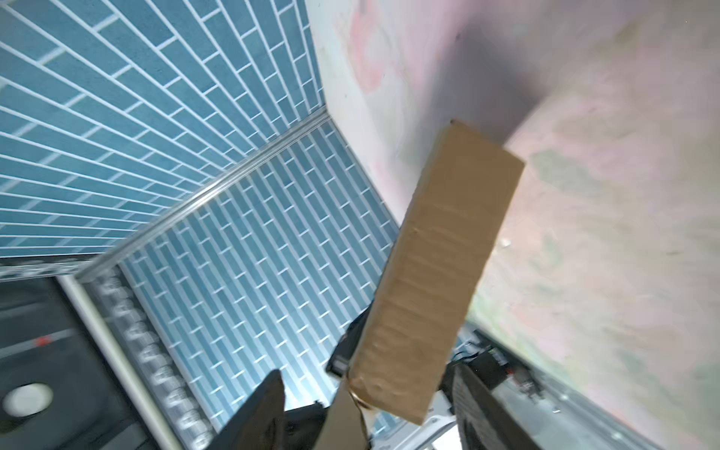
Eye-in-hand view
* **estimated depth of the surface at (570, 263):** 8.6 inches
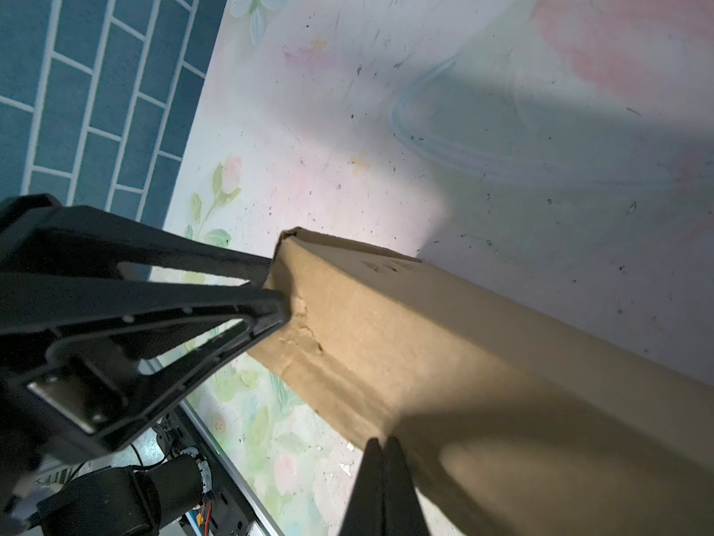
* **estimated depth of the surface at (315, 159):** 13.0 inches
